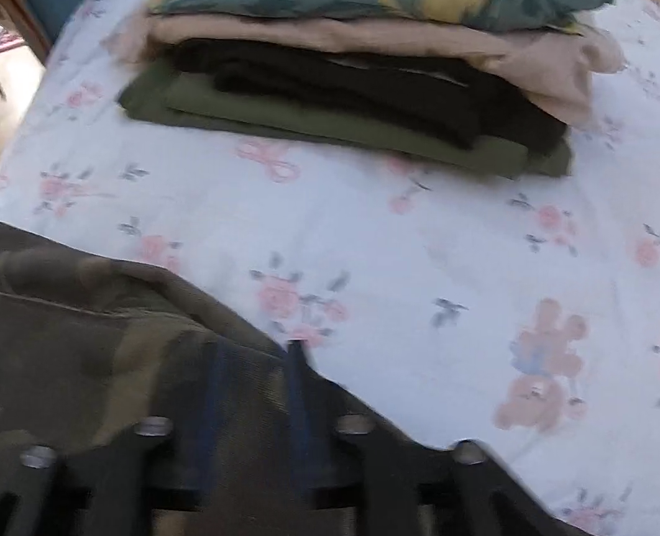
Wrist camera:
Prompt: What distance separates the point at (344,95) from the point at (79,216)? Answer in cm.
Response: 21.7 cm

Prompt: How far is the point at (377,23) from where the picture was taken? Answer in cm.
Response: 19.3 cm

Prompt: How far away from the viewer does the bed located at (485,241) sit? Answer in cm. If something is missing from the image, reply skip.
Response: 23.4 cm

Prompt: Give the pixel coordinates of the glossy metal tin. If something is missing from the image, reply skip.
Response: skip

